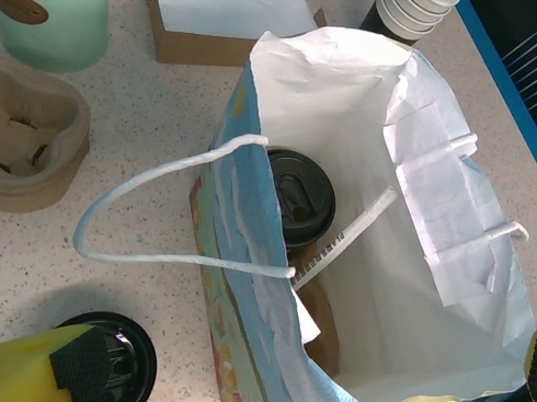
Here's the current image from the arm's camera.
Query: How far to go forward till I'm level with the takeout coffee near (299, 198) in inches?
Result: 9.7
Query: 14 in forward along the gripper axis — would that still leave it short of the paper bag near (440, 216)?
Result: No.
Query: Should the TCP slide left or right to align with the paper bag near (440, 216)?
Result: right
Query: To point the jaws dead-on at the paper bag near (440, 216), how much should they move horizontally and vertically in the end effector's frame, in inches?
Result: 3.2 to the right / 2.7 down
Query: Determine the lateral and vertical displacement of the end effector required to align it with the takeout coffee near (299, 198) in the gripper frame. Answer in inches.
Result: 0.5 to the left / 3.7 down
